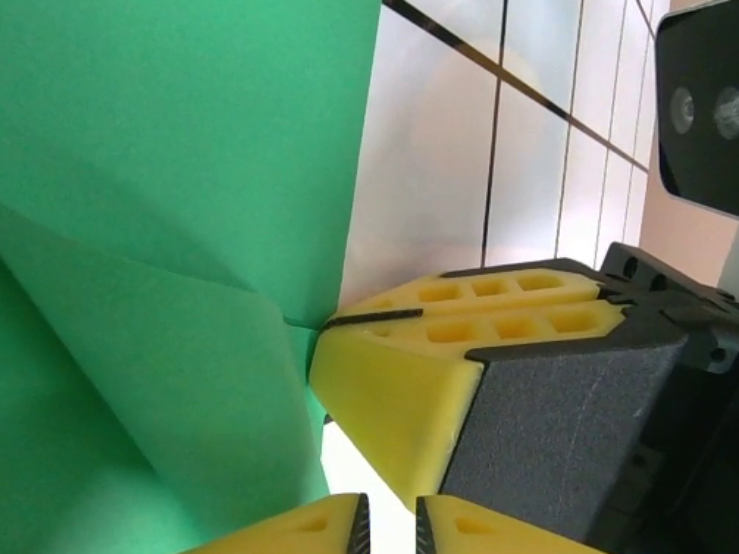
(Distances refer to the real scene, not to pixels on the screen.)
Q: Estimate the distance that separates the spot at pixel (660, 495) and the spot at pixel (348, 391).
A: That's roughly 67 millimetres.
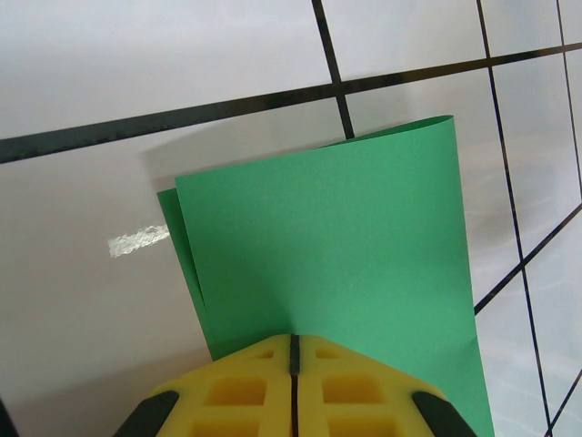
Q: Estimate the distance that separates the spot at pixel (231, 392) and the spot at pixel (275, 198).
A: That's roughly 43 millimetres.
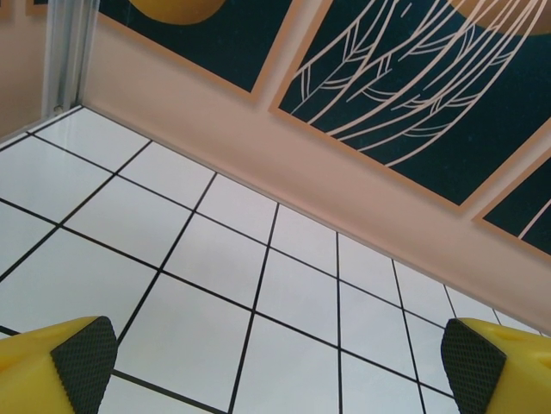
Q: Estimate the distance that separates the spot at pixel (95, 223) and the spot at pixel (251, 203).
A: That's roughly 202 millimetres.
